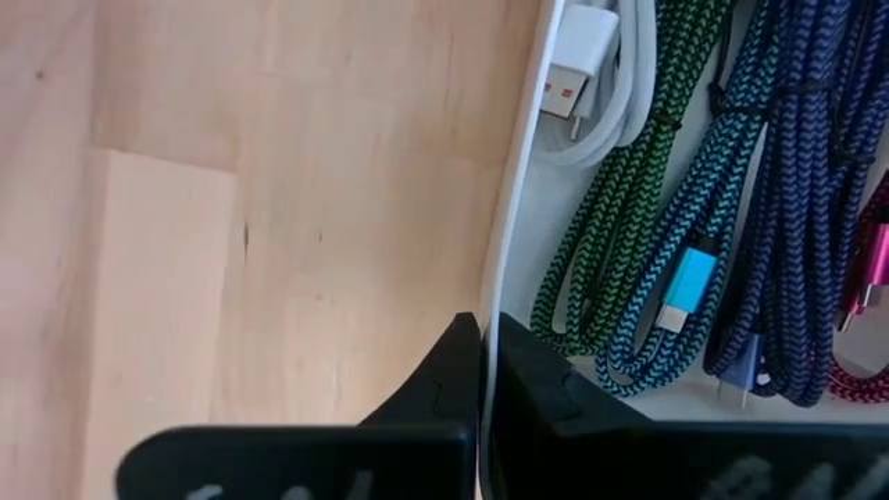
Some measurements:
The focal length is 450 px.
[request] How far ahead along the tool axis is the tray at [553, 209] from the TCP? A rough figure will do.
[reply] Approx. 4 cm.
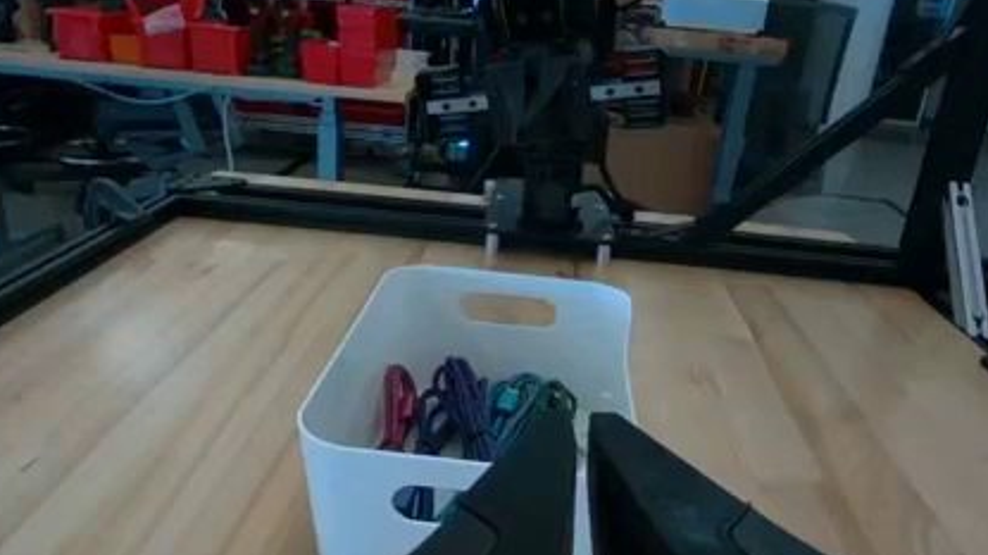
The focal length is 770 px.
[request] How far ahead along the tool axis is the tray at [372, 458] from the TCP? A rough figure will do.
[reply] Approx. 14 cm.
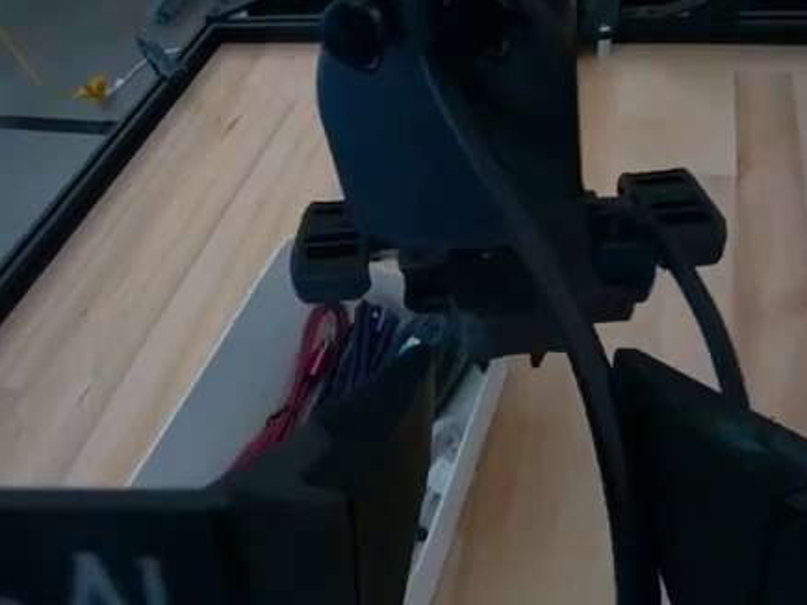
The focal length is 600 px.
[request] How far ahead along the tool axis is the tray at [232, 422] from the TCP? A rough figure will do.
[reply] Approx. 18 cm.
